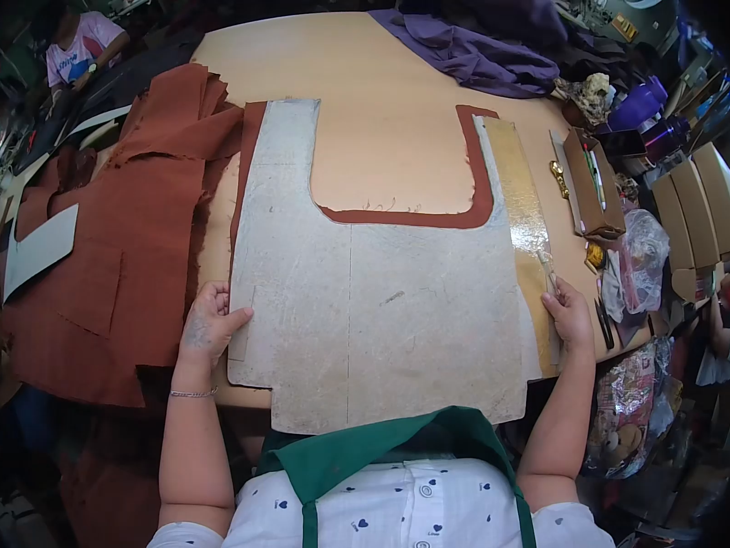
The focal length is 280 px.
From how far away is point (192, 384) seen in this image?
234mm

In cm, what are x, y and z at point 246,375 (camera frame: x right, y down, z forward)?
(-14.7, 12.6, 31.2)

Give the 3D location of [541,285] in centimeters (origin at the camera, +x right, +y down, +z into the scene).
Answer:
(26.4, 1.6, 36.0)

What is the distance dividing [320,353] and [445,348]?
0.520 feet

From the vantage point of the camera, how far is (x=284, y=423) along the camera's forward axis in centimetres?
30.3

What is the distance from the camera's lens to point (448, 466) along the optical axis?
0.209m

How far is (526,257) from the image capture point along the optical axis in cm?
37.6

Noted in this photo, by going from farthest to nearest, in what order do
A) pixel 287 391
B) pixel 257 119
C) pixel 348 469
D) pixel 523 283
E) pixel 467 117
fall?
pixel 467 117
pixel 257 119
pixel 523 283
pixel 287 391
pixel 348 469

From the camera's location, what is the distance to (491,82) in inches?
17.23

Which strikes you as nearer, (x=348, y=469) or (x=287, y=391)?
(x=348, y=469)

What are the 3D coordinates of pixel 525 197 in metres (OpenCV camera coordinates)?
(0.268, -0.128, 0.400)

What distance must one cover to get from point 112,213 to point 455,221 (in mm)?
461

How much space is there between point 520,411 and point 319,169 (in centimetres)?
45.7

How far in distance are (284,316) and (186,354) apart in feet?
0.432

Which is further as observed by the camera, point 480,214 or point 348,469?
point 480,214

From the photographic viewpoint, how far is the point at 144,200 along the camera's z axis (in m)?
0.254

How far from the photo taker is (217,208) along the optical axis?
0.372m

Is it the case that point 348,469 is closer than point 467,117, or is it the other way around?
point 348,469

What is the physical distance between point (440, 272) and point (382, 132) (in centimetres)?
24.5

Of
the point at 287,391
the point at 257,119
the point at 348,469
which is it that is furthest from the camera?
the point at 257,119

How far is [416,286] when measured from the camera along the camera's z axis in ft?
1.189

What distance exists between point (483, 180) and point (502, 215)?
0.066 metres

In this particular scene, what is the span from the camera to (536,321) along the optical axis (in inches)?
13.72
